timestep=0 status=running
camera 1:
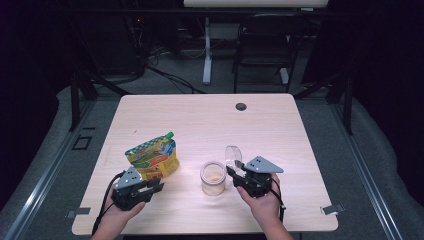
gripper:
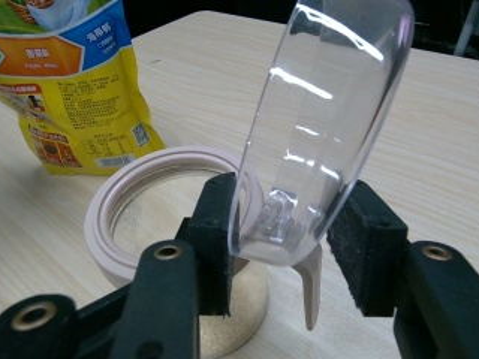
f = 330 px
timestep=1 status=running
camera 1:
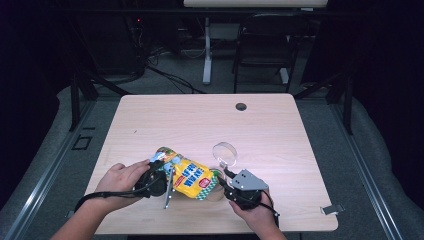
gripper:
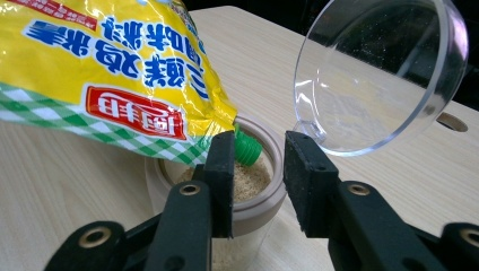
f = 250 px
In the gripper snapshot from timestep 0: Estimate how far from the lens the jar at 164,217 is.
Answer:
approx. 26.7 cm
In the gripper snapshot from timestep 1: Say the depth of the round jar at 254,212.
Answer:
approx. 11.0 cm
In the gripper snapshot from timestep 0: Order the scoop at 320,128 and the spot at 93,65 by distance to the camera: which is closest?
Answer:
the scoop at 320,128
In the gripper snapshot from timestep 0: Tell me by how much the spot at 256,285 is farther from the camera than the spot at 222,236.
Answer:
approx. 12.9 cm
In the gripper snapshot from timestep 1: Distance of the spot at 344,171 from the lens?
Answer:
approx. 26.8 cm
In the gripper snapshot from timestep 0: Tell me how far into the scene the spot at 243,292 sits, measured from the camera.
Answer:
approx. 19.7 cm
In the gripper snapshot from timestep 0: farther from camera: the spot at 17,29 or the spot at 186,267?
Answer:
the spot at 17,29
